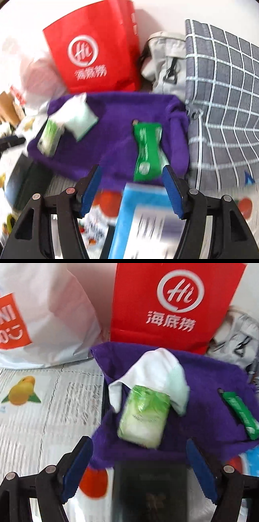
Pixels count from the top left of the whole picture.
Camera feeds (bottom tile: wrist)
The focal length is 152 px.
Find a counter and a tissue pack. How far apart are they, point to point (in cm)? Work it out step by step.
Counter: pixel (26, 414), depth ≈ 19.6 cm
Tissue pack: pixel (144, 417), depth ≈ 19.6 cm
Difference across the image ≈ 19.0 cm
Depth difference = 19.6 - 19.6 = 0.0 cm
Total distance = √(difference across the image² + depth difference²) = √(19.0² + 0.0²) = 19.0 cm
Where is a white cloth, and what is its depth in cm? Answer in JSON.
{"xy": [162, 373], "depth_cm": 24.3}
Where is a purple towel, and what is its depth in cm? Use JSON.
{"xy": [204, 385], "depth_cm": 30.5}
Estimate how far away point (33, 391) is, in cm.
21.9
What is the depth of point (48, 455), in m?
0.175
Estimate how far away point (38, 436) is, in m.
0.185
